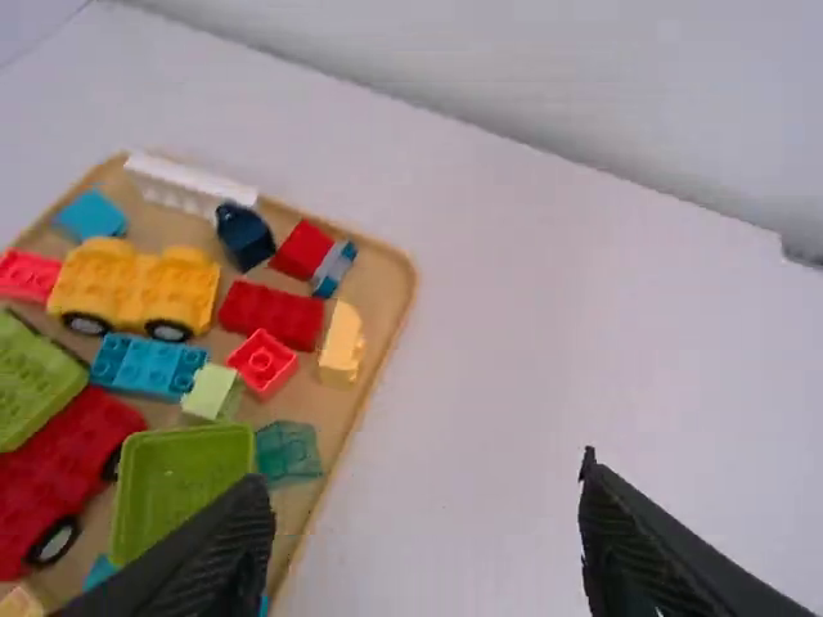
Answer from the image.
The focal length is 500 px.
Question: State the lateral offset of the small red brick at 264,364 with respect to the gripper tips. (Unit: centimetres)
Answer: left 10

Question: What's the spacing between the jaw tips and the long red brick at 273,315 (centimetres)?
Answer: 26

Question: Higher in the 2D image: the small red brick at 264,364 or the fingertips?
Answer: the small red brick at 264,364

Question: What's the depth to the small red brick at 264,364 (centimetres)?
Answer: 32

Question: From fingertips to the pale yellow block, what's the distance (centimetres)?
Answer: 23

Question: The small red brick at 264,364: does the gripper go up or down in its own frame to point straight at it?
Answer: down

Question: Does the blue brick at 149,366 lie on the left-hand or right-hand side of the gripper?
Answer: left

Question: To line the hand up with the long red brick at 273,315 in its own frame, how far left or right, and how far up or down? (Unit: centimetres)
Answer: left 10 / down 7

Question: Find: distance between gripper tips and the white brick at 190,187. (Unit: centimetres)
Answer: 33

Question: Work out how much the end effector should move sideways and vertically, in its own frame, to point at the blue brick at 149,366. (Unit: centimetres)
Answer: left 17 / down 9

